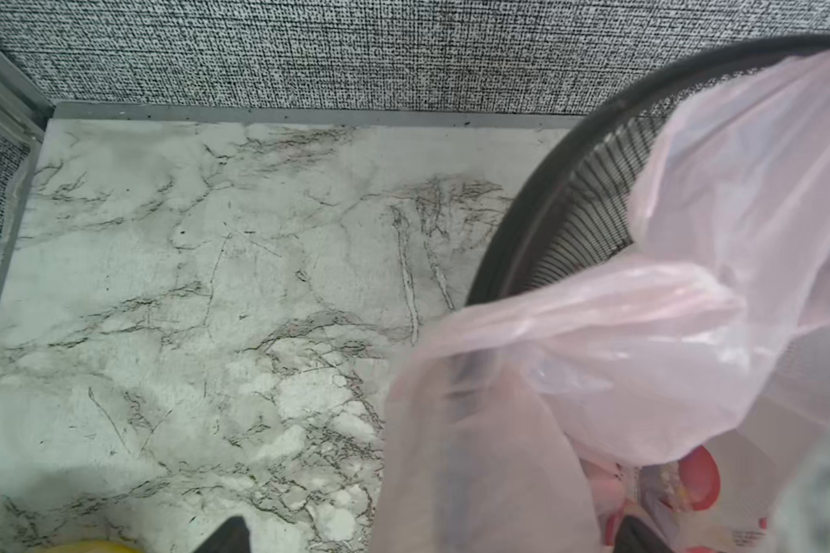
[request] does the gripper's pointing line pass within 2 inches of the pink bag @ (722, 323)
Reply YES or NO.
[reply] NO.
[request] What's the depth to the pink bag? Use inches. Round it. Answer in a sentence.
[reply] From the viewpoint of this photo, the pink bag is 3 inches away.
